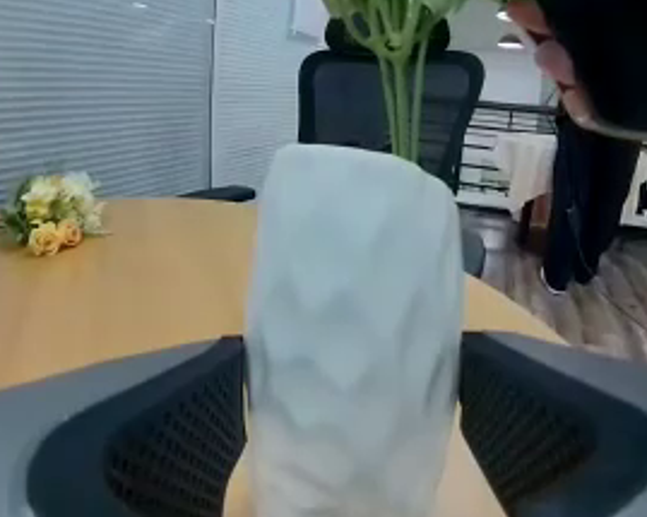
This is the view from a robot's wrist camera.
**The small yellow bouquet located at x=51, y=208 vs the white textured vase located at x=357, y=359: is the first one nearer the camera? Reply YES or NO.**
NO

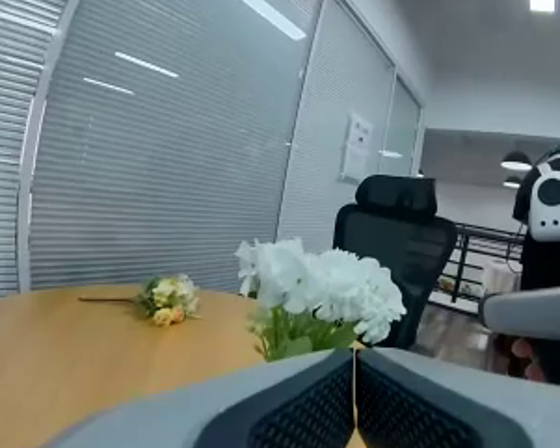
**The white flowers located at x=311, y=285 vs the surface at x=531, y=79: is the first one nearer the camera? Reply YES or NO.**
YES

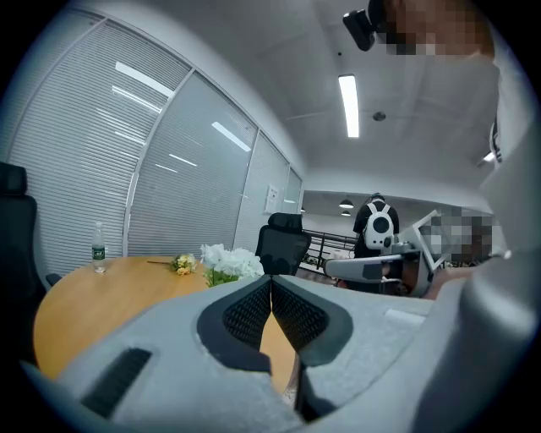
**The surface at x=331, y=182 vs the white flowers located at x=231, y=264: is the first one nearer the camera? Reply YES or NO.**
NO

